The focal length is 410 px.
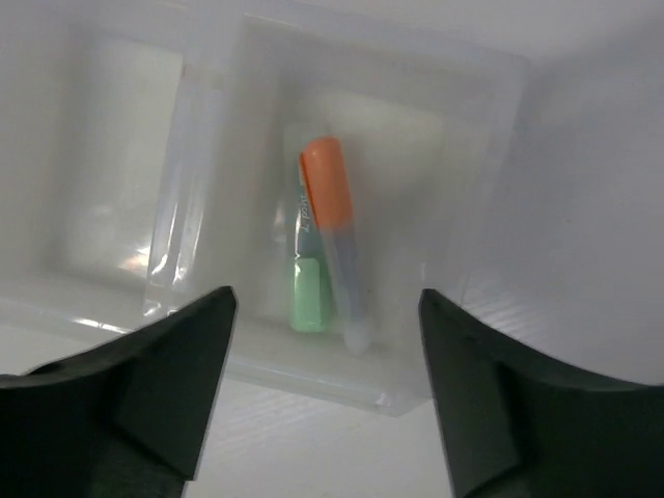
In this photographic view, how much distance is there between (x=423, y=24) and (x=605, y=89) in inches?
4.30

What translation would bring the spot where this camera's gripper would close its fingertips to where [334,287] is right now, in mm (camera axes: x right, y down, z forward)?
(2, 5, 85)

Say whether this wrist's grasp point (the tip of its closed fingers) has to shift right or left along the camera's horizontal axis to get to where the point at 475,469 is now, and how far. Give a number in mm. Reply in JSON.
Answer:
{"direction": "right", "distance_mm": 36}

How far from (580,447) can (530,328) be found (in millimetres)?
210

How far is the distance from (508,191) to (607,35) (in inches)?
3.92

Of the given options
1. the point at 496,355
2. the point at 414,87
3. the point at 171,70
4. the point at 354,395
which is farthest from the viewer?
the point at 354,395

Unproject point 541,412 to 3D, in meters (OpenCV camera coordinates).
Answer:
(0.030, 0.025, 0.061)

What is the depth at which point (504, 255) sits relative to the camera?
242mm

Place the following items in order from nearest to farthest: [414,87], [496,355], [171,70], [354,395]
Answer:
[496,355], [414,87], [171,70], [354,395]

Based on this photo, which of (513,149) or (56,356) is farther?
(56,356)

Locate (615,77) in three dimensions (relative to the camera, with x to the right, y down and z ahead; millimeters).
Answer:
(154, -95, 226)

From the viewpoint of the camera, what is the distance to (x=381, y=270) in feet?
0.761

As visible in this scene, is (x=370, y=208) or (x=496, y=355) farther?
(x=370, y=208)

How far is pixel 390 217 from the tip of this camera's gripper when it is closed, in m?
0.093

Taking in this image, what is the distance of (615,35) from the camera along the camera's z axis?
0.223 meters

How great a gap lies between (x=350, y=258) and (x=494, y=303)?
95 millimetres

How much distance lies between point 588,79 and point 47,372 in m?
0.273

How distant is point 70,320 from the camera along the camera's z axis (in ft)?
0.843

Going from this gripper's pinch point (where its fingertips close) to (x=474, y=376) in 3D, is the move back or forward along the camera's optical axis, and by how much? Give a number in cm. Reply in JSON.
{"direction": "back", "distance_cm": 5.9}

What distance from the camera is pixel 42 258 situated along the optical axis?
0.785ft

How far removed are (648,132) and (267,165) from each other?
0.219 m

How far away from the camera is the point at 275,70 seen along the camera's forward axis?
212 millimetres

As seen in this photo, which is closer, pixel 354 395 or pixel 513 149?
pixel 513 149

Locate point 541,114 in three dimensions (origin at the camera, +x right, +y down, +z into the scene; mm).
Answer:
(114, -75, 230)

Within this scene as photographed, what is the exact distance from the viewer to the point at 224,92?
8.91 inches

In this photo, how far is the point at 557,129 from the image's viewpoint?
23.1 centimetres

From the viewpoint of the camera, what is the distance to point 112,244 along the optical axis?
247mm
